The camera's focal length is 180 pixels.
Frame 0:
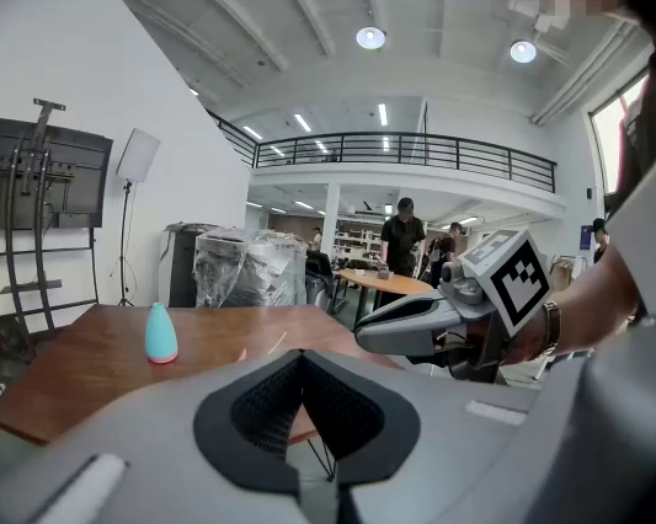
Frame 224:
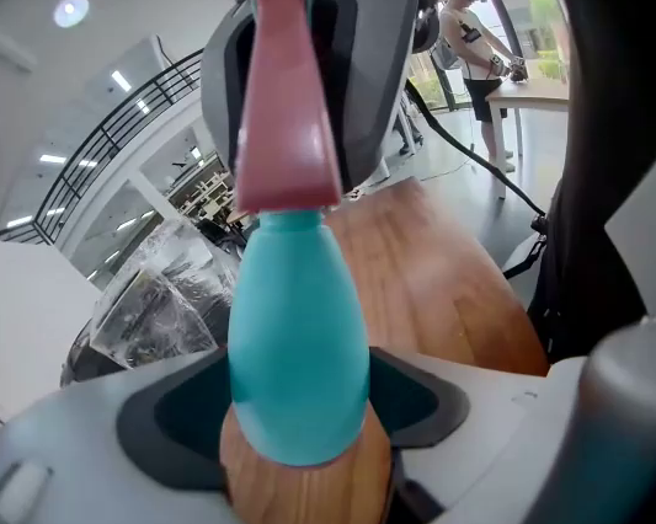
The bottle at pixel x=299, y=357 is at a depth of 0.06 meters.
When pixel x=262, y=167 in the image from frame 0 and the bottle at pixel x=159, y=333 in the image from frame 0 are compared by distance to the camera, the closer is the bottle at pixel x=159, y=333 in the image from frame 0.
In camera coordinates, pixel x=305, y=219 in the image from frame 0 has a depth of 5.93 meters.
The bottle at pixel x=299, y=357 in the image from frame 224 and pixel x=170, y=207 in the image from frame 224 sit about 3.98 meters from each other.
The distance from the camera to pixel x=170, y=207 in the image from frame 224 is 2.62 meters.
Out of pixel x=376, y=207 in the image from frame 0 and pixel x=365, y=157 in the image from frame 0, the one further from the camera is pixel x=376, y=207 in the image from frame 0.
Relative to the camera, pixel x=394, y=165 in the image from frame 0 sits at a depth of 3.61 meters.
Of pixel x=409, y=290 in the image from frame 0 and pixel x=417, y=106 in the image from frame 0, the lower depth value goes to pixel x=409, y=290 in the image from frame 0.
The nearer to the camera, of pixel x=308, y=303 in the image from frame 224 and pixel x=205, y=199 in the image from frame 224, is pixel x=308, y=303 in the image from frame 224.
